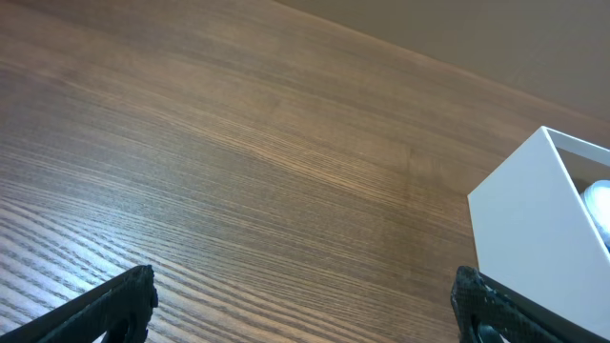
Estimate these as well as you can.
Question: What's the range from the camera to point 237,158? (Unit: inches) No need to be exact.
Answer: approximately 12 inches

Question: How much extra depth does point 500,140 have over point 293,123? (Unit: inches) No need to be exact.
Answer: approximately 3 inches

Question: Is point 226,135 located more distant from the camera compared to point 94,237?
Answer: yes

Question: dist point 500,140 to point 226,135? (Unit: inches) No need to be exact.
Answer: approximately 15 inches

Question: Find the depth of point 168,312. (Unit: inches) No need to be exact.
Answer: approximately 8 inches

